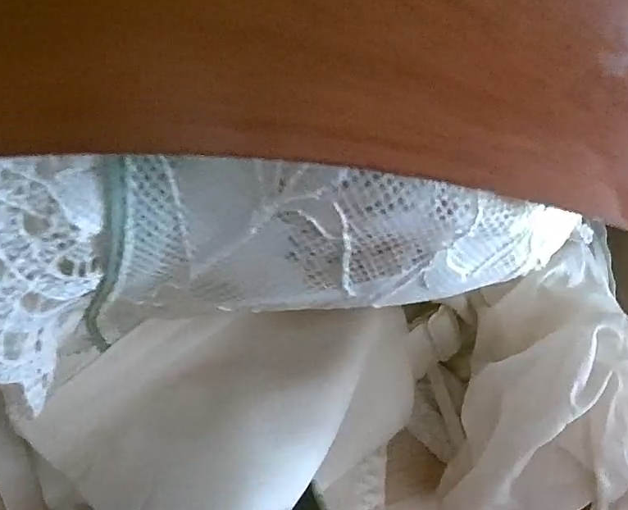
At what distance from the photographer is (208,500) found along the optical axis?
0.089m

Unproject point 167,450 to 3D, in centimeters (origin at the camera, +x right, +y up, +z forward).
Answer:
(-2.9, -3.9, 9.2)

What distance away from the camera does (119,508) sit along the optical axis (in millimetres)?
83

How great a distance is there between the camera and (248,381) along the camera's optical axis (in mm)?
105

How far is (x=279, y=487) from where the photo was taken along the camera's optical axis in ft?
0.315

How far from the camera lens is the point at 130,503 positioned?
0.274 feet

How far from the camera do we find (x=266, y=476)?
9.5 centimetres

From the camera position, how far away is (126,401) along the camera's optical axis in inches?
3.86

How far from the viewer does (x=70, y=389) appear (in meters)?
0.095

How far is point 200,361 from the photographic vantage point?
10.5 cm
